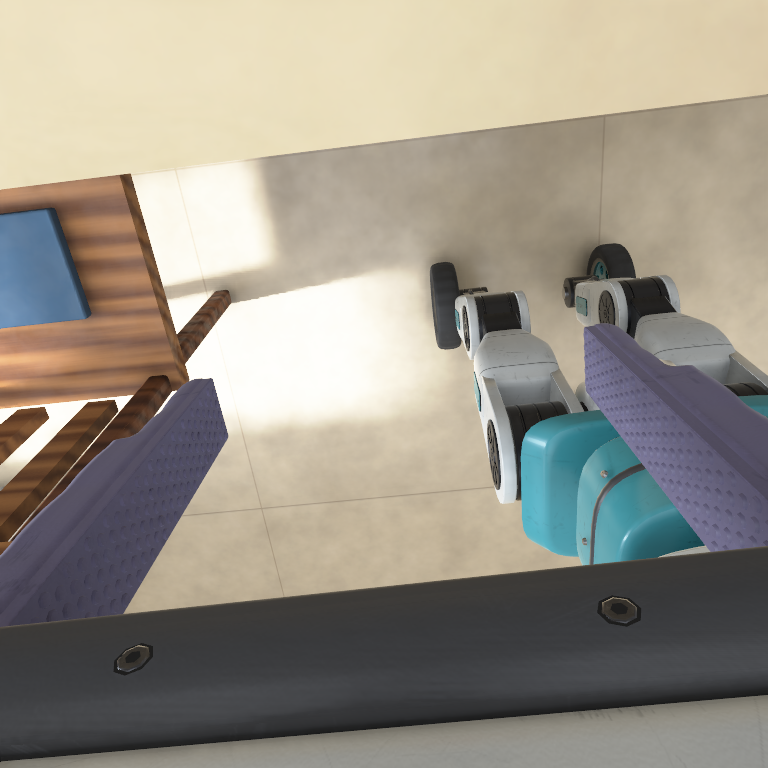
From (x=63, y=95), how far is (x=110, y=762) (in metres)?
0.738

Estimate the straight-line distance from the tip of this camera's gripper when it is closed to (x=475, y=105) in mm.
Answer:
528

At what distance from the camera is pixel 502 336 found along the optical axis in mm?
966

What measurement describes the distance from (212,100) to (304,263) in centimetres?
86.1

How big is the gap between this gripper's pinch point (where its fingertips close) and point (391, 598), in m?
0.136

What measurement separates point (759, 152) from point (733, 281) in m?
0.309

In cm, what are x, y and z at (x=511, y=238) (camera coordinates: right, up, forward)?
(31.6, 36.1, 146.4)

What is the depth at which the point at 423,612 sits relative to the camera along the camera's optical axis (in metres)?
0.072

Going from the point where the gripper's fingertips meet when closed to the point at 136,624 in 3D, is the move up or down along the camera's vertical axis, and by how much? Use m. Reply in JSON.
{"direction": "down", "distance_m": 0.032}

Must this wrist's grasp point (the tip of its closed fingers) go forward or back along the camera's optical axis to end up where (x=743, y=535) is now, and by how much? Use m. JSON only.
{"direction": "back", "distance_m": 0.099}

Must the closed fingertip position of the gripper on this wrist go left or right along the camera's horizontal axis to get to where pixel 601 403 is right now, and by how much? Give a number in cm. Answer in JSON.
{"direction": "right", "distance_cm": 6.4}

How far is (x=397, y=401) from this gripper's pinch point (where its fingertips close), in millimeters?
1456

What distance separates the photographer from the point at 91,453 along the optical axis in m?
0.868

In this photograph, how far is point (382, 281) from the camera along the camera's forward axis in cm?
151.2

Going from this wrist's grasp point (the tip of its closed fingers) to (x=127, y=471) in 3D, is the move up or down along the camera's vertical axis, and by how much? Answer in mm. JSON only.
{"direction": "down", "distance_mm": 22}

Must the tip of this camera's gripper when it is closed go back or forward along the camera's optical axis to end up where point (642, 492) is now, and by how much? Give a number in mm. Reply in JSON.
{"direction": "forward", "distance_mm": 282}

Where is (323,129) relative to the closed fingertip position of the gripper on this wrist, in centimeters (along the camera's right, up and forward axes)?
(-7.1, 27.8, 43.6)

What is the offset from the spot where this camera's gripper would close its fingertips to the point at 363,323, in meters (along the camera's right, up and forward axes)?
(-0.059, 0.160, 1.354)

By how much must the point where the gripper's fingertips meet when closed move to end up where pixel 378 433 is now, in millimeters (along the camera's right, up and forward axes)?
(-21, -143, 1501)

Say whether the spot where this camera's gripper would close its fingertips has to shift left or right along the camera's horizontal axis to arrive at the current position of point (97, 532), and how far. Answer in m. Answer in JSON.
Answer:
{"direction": "left", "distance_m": 0.067}
